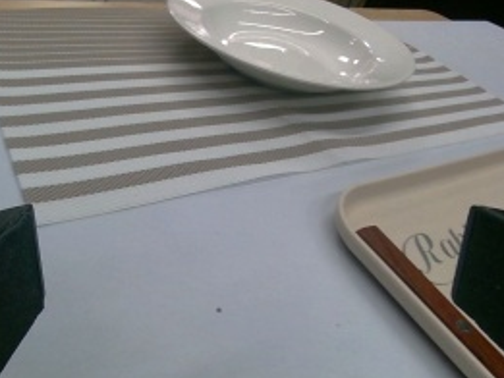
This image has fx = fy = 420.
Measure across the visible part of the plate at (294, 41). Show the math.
Physical size ≈ 20.0 cm
Edge pixels: (167, 5), (410, 75)
Size in pixels = √((410 − 167)² + (75 − 5)²) = 253 px
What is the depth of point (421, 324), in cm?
17.9
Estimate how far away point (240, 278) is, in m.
0.191
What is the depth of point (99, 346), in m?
0.157
